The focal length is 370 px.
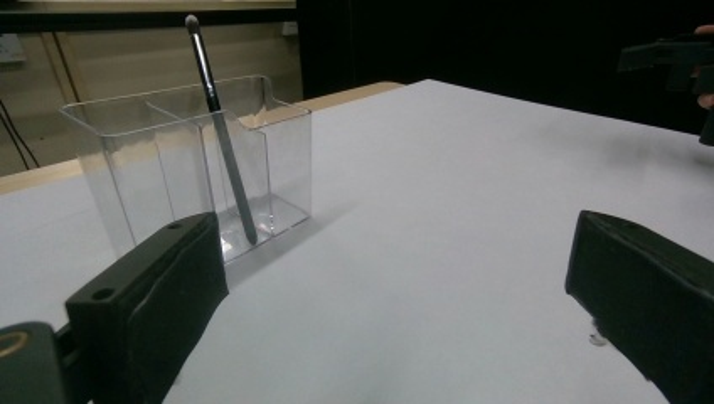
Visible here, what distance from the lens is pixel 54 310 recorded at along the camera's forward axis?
20.5 centimetres

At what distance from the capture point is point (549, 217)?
31.8cm

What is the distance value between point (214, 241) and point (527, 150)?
1.439ft

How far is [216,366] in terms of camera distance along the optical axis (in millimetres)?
181

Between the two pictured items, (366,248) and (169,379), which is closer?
(169,379)

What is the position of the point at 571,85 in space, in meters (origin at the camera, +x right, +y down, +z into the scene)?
(0.582, -0.318, 0.985)

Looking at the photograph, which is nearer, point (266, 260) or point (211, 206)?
point (211, 206)

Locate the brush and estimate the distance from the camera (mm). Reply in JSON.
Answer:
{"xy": [221, 130], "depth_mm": 201}

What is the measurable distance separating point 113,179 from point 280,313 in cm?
11.1

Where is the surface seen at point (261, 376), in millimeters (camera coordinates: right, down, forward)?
(-47, 86, 178)

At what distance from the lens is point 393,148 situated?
16.79 inches

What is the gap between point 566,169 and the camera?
406mm

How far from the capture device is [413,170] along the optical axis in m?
0.381

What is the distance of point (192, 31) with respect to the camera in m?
0.232

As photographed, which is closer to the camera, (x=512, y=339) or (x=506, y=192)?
(x=512, y=339)

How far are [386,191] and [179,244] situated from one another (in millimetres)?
275

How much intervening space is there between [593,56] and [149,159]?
42.40 inches

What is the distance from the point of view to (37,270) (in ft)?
0.757

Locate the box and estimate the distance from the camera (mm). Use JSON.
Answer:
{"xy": [189, 169], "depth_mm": 196}
